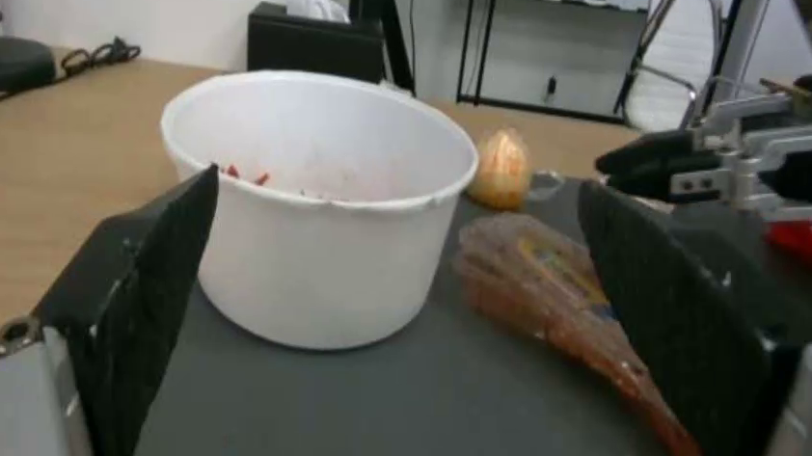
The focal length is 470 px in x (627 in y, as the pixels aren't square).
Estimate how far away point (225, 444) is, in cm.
24.9
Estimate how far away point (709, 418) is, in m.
0.082
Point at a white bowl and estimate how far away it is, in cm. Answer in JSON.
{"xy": [323, 231], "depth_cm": 26.4}
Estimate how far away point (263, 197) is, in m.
0.255
